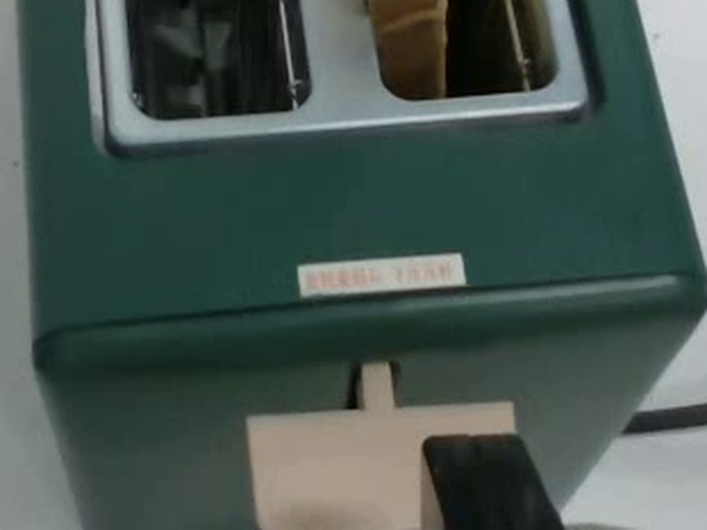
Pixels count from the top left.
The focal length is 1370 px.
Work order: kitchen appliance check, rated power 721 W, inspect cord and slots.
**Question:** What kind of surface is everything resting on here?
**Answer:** A plain white surface.

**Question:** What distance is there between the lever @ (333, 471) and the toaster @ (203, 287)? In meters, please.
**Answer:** 0.043 metres

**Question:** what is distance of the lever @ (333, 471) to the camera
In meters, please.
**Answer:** 0.256 metres

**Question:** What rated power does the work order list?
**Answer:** The work order lists a rated power of 721 W.

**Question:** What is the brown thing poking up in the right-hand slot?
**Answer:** It looks like a slice of bread.

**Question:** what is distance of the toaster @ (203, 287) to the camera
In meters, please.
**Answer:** 0.247 metres

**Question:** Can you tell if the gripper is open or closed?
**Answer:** No, only one dark finger-like piece shows at the bottom edge, so it's not clear whether the gripper is open or closed.

